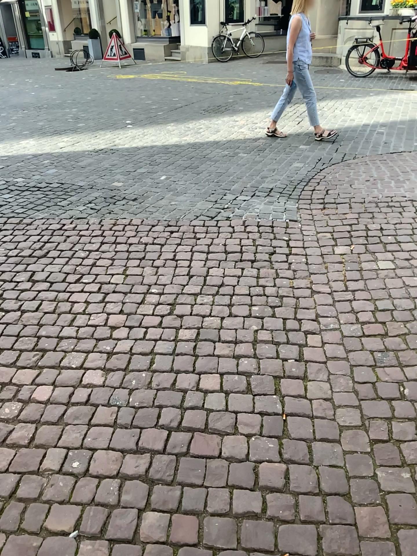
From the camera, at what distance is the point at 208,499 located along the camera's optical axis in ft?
5.11

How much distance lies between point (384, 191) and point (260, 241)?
1.45m

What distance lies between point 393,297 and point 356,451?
1.13 meters

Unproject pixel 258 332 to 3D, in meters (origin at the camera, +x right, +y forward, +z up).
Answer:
(0.26, 2.38, -0.31)

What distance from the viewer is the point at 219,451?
1729mm

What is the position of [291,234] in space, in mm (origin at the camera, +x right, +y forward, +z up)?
(627, 3455, 281)

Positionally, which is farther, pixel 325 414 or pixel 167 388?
pixel 167 388

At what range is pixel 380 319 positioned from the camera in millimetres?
2422

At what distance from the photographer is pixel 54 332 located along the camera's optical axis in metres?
2.44

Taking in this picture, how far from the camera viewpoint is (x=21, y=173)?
16.0 ft

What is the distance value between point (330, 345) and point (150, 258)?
4.66ft

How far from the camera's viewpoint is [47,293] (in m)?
2.80

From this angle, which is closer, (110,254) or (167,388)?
(167,388)

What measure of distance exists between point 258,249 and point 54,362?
1611mm

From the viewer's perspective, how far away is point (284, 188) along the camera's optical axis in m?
4.32

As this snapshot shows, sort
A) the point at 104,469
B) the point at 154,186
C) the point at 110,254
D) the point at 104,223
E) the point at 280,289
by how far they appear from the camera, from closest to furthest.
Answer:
the point at 104,469
the point at 280,289
the point at 110,254
the point at 104,223
the point at 154,186

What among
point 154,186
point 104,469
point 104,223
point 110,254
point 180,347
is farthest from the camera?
point 154,186

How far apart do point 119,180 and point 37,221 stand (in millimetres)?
1086

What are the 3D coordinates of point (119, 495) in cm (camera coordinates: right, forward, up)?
(-30, 159, -77)

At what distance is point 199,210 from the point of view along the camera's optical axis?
392 centimetres

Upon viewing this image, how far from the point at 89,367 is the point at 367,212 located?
101 inches

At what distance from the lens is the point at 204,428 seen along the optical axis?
1.84 metres

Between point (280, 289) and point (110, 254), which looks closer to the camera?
point (280, 289)
